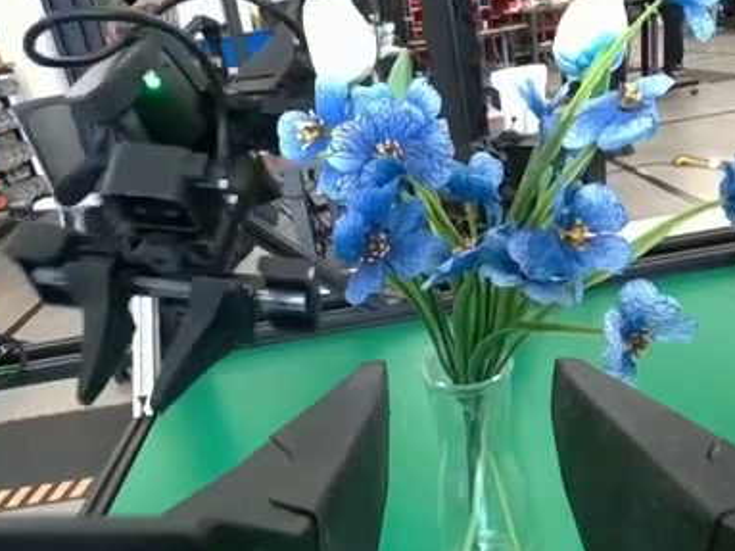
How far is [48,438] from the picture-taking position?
0.59m

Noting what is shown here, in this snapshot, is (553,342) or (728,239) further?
(728,239)

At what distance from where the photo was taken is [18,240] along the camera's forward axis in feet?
1.23

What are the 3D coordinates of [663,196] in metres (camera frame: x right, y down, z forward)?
(1.531, -0.407, 3.109)

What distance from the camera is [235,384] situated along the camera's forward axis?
62.3 cm

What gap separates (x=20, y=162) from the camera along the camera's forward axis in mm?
4595

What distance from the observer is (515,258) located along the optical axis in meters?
0.18

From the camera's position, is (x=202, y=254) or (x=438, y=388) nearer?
(x=438, y=388)

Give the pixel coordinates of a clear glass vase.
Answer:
(484, 488)

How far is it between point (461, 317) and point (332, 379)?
35.3 cm

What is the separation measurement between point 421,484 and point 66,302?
26.5 centimetres

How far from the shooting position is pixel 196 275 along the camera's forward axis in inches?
14.83

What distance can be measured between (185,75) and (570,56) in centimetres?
24.8

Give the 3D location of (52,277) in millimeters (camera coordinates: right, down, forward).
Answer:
(-188, 1, 381)

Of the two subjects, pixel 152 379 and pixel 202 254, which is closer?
pixel 202 254

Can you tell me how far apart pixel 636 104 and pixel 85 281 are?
304 millimetres

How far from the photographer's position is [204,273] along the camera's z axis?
37.8cm

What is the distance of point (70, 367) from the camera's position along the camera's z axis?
0.72 metres
